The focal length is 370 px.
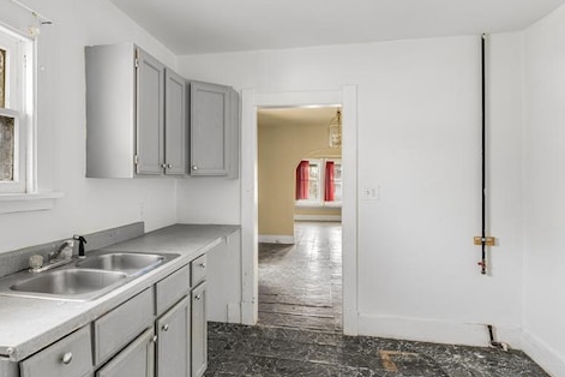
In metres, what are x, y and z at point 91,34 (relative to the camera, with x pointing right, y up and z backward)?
(-1.19, 0.96, -2.16)

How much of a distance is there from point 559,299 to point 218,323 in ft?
8.59

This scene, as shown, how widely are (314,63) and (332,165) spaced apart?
25.6ft

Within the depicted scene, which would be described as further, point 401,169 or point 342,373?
point 401,169

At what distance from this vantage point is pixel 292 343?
9.99 feet

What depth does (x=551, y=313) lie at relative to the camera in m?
2.85

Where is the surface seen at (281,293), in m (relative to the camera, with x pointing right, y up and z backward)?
(-0.03, -1.23, -4.36)

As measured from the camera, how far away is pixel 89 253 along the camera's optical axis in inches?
79.1

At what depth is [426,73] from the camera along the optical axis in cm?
323

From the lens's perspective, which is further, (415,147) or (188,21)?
(415,147)

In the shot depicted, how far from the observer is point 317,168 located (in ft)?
36.1

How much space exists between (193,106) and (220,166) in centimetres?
54

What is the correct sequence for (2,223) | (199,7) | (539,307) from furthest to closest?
(539,307), (199,7), (2,223)

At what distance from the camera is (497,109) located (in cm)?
316

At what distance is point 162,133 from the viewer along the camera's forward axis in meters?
2.44

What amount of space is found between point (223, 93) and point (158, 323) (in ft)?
6.64

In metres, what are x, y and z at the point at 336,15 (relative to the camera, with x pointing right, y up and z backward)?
(0.38, 1.26, -2.71)

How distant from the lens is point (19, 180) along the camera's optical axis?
1.63 metres

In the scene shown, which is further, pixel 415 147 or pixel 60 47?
pixel 415 147

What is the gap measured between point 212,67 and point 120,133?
1616 millimetres

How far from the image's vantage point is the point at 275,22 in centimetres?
277

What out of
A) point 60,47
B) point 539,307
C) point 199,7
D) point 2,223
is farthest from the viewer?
point 539,307

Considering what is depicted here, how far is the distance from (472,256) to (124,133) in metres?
2.88
